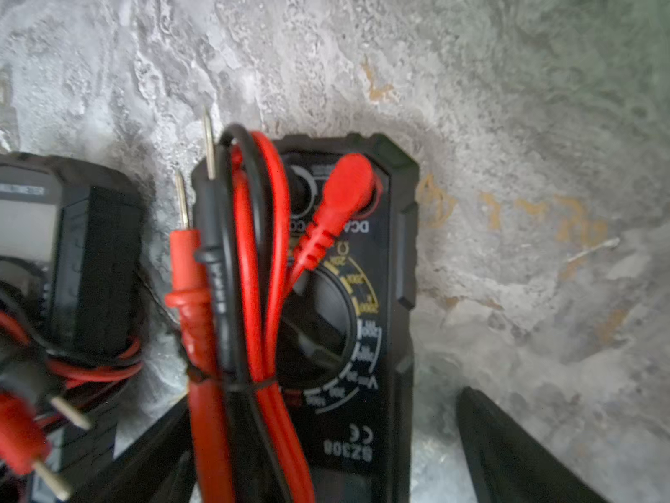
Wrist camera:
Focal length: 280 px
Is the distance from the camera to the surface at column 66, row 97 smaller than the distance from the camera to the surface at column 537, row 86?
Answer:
No
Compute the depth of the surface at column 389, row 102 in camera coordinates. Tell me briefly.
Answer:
Looks like 95 millimetres.
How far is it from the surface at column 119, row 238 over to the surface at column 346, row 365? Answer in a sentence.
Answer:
I get 93 millimetres.
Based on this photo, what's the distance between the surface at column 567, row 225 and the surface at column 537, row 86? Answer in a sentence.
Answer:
My estimate is 41 millimetres.
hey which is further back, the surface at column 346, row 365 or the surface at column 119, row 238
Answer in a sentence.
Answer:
The farther one is the surface at column 119, row 238.
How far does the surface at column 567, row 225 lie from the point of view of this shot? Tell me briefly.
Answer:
Close to 87 millimetres.
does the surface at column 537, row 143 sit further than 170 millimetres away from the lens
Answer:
No
